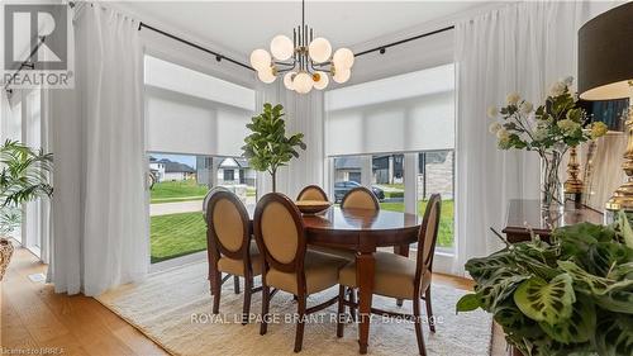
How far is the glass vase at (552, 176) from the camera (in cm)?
179.1
